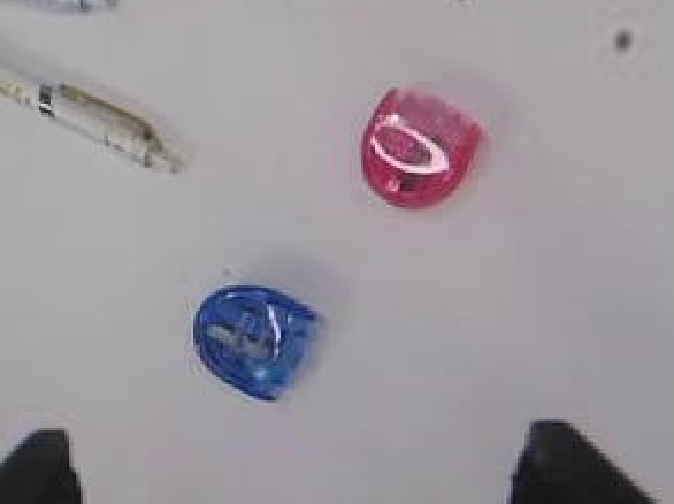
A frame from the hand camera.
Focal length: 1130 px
Prompt: With a barrier placed midway between the blue pencil sharpener at [251, 332] and the red pencil sharpener at [419, 143], which side of it in the image, left or right, would the arm reach to grab the blue pencil sharpener at [251, 332]?
(A) left
(B) right
Response: A

Prompt: If the red pencil sharpener at [419, 143] were slid straight toward the blue pencil sharpener at [251, 332], would it move left or right across the image?
(A) right
(B) left
Response: B

Prompt: If y counts upward from the bottom of the image, does min(y of the red pencil sharpener at [419, 143], y of the blue pencil sharpener at [251, 332]) equal the y of the red pencil sharpener at [419, 143]?
(A) yes
(B) no
Response: B

